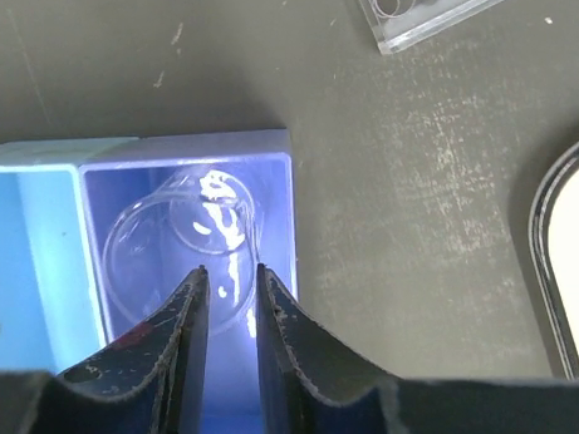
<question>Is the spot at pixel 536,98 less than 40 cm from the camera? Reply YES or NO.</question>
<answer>YES</answer>
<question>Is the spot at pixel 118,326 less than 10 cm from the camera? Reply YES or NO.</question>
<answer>NO</answer>
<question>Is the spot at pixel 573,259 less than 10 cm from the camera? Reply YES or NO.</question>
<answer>NO</answer>
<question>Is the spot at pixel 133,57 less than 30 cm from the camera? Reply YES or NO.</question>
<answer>YES</answer>
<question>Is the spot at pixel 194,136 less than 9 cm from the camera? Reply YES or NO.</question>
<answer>NO</answer>
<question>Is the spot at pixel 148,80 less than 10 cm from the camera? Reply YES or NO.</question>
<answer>NO</answer>
